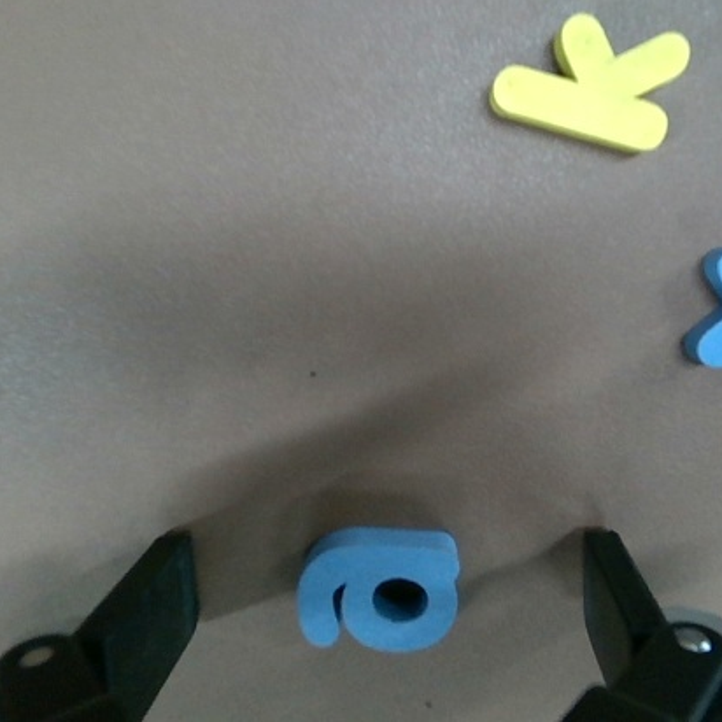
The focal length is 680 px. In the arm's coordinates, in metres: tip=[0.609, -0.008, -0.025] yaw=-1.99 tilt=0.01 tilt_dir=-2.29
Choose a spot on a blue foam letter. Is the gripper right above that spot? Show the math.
Blue foam letter: pixel (379, 589)
Spot straight below the gripper: (390, 551)
Gap right in the image ≈ -0.001 m
Gap up in the image ≈ 0.001 m
Image right, in the arm's axes = (cos(yaw), sin(yaw)) = (cos(-1.99), sin(-1.99)) = (-0.407, -0.913)
Image up, in the arm's axes = (-sin(yaw), cos(yaw)) = (0.913, -0.407)
Move = gap right * image right + gap up * image up = -0.001 * (-0.407, -0.913) + 0.001 * (0.913, -0.407) = (0.001, 0.001) m
Goal = tip + move = (0.609, -0.008) + (0.001, 0.001) = (0.610, -0.007) m
Distance to move = sqrt(0.001^2 + 0.001^2) = 0.001 m
Lined up (within 0.02 m)? 0.001 < 0.02, so yes
